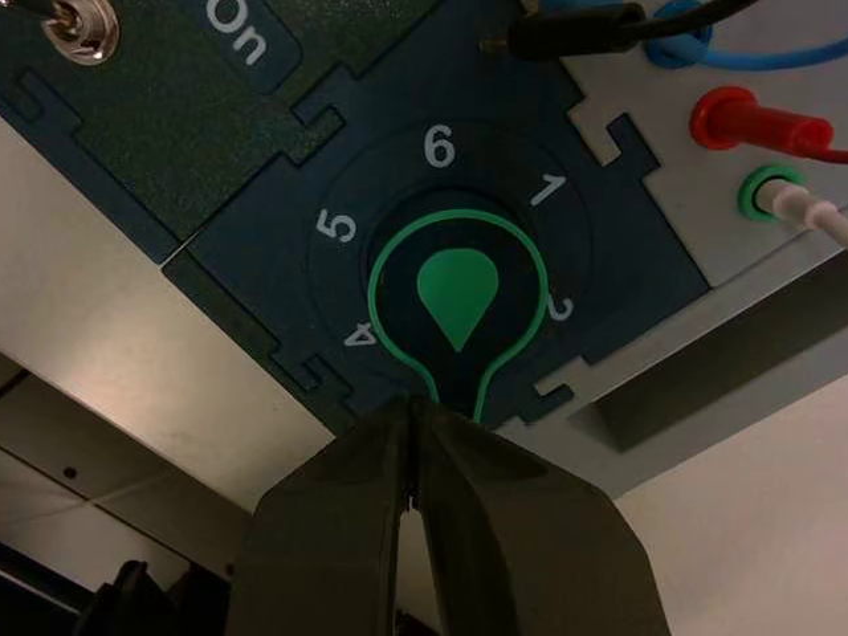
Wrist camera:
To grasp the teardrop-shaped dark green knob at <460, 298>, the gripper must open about 1.6in.
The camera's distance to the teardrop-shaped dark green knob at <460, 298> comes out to 5.1in.
